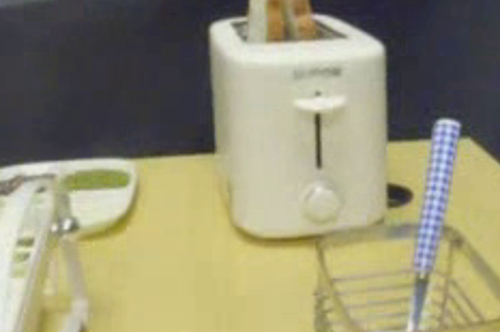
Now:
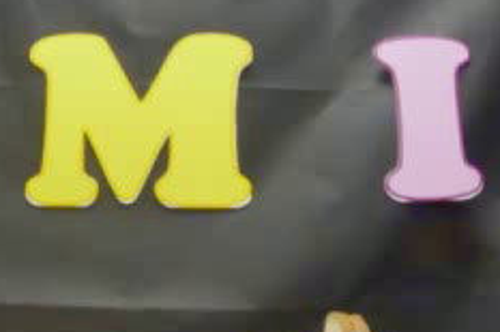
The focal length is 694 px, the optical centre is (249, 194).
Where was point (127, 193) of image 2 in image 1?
out of view
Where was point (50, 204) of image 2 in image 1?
out of view
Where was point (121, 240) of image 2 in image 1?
out of view
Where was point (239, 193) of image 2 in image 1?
out of view
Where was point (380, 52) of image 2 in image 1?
out of view
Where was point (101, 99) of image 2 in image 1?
out of view
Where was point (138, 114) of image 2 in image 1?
out of view
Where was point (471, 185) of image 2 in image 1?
out of view
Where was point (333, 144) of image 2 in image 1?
out of view
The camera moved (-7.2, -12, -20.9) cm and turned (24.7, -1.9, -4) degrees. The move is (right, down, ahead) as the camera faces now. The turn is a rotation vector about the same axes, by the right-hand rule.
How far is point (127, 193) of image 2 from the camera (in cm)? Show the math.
In image 1: out of view, so can't triangulate
Depth ≈ 103.5 cm
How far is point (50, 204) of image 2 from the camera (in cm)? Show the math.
In image 1: out of view, so can't triangulate
Depth ≈ 102.1 cm
